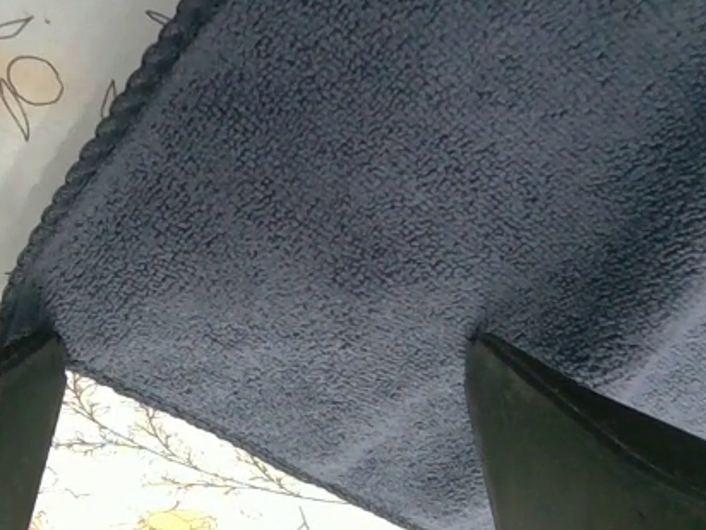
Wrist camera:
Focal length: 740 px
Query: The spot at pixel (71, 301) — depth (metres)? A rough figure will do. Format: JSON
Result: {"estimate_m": 0.13}
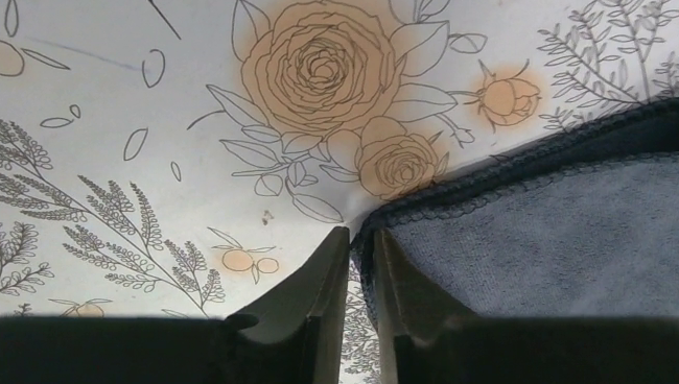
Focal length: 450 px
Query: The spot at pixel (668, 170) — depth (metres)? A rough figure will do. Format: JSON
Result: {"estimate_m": 0.15}
